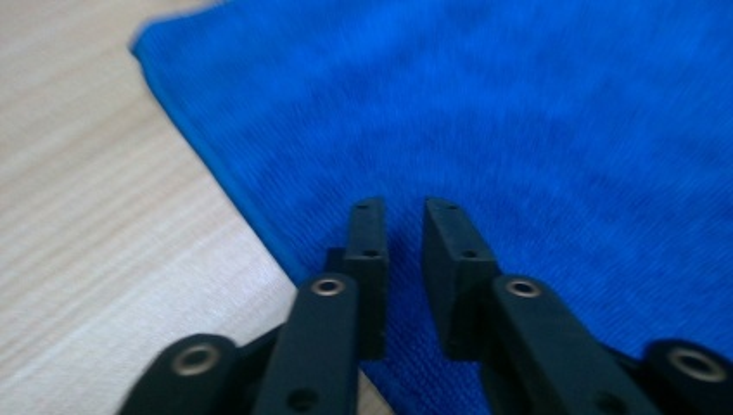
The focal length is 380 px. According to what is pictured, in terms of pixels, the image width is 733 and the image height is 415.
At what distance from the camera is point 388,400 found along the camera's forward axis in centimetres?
8.9

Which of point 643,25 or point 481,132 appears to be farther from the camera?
point 643,25

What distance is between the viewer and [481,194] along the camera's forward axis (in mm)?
130

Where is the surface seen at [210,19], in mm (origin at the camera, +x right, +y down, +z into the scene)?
(-71, -85, 168)

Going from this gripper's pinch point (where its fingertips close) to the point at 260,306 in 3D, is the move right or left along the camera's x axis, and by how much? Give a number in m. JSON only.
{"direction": "left", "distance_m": 0.042}

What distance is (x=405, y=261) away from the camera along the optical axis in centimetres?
10.6

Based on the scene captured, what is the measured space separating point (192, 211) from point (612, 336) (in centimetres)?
13.1

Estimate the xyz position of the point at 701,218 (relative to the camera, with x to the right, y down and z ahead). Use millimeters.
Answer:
(117, 4, 130)

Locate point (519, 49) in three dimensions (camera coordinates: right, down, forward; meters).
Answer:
(0.067, -0.070, 0.164)

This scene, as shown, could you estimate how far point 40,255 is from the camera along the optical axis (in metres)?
0.12

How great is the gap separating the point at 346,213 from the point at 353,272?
0.04m

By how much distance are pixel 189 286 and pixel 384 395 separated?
0.07 metres

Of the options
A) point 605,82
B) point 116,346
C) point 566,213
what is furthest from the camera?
point 605,82

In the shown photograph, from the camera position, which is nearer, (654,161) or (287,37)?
(654,161)

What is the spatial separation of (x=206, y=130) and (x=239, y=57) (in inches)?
1.52

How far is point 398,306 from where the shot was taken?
0.10 m

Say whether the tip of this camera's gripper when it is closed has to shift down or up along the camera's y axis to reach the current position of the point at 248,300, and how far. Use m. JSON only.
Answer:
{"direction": "down", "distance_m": 0.026}

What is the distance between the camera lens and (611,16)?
0.567 ft

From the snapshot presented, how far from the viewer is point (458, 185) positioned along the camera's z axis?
0.13 metres

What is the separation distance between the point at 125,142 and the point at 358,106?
8.9 centimetres

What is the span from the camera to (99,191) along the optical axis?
0.427 ft

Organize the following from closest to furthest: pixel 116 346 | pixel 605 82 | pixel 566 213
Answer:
pixel 116 346, pixel 566 213, pixel 605 82

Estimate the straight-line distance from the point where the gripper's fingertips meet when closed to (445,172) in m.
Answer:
0.03

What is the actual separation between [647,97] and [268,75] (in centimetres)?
15.6

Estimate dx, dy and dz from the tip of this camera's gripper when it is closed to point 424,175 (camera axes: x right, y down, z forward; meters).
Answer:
(0.010, -0.013, 0.019)

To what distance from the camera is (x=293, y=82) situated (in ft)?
0.49
